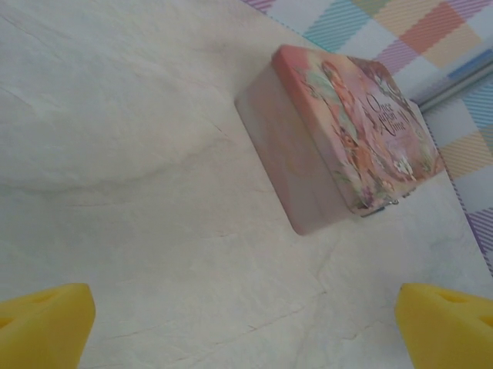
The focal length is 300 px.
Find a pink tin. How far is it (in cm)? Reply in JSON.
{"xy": [344, 146], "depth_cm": 27.2}
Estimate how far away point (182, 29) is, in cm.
34.9
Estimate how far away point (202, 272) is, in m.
0.240
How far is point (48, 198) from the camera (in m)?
0.199
